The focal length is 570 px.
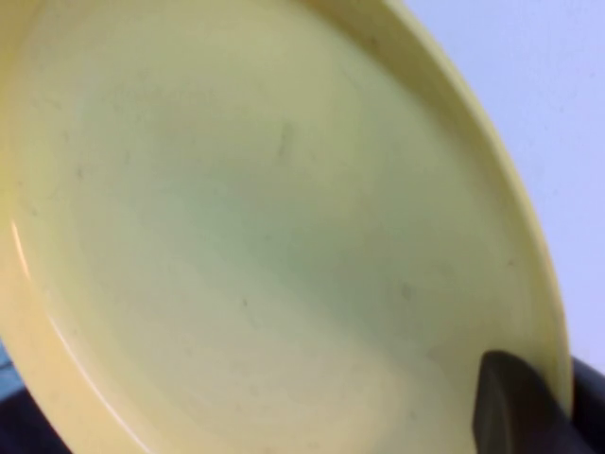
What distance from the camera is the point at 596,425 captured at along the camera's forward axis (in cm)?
9.1

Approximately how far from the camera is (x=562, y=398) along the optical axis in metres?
0.098

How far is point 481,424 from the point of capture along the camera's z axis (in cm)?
11.2

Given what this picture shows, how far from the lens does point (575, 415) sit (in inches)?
3.80

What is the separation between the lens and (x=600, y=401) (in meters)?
0.092

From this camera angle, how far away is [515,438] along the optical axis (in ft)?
0.272

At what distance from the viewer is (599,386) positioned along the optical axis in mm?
96

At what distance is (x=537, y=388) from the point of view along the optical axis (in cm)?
9.6

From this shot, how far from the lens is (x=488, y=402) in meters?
0.107
